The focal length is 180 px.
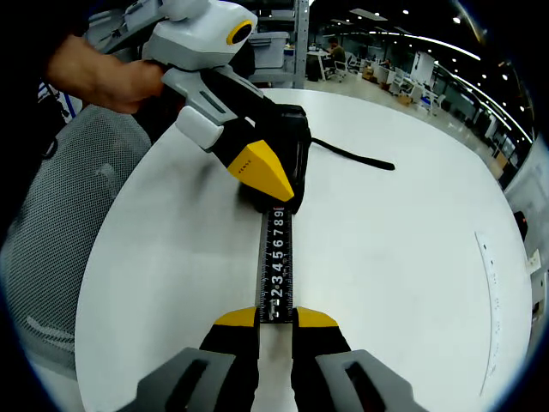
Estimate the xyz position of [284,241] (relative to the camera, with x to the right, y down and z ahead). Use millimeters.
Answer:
(5, 17, 136)

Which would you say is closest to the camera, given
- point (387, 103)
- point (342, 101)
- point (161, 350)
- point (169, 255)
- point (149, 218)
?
point (161, 350)

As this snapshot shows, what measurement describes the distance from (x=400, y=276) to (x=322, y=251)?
0.087 metres

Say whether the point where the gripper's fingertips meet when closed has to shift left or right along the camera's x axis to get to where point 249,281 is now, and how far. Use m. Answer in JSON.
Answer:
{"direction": "left", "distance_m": 0.028}

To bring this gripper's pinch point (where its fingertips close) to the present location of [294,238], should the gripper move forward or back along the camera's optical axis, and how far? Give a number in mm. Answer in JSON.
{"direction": "forward", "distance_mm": 42}

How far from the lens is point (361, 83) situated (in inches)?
124.99

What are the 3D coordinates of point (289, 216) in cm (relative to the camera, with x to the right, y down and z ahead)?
(1.0, -0.2, 15.6)

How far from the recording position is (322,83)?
2.818m

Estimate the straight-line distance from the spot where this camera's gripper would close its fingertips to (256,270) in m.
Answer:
0.037

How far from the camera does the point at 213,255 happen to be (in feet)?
0.510

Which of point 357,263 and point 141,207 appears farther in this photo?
point 141,207

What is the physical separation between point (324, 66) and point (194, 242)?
4935mm

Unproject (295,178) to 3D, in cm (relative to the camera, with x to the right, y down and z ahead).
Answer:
(1.5, -3.4, 15.0)

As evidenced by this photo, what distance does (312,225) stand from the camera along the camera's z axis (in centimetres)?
17.5

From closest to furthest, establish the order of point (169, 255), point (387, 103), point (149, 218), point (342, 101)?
point (169, 255)
point (149, 218)
point (342, 101)
point (387, 103)

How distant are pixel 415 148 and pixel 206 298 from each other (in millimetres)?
439

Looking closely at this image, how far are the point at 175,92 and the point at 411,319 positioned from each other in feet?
0.919

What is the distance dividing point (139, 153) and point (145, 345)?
0.316 m

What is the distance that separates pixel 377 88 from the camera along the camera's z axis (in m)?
3.104

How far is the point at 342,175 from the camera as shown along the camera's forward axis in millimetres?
217

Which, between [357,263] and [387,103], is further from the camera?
[387,103]

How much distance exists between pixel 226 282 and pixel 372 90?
4.623 metres

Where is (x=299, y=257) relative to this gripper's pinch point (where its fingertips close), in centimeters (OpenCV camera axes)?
(1.6, -2.8, 3.1)

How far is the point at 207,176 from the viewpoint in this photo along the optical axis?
0.213 meters

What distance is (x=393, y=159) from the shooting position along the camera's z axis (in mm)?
248

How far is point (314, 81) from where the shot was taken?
287.0 centimetres

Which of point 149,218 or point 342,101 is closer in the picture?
point 149,218
